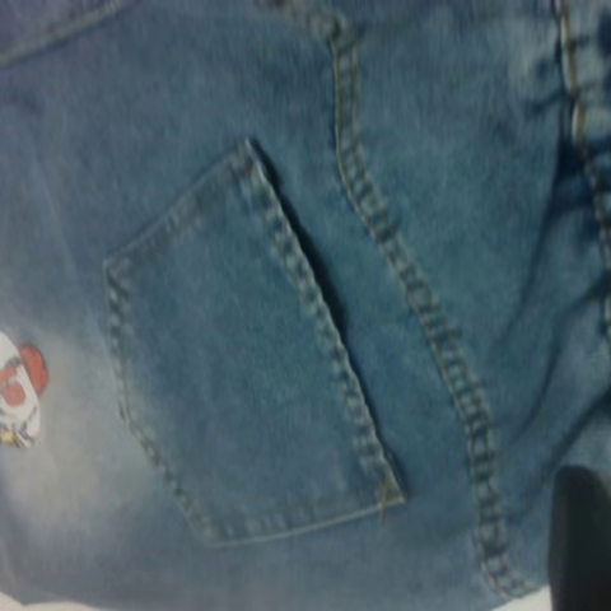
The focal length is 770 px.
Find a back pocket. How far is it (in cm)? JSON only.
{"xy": [245, 406], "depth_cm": 26.2}
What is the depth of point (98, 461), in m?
0.34
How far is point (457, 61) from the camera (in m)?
0.17
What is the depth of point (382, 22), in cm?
19.1
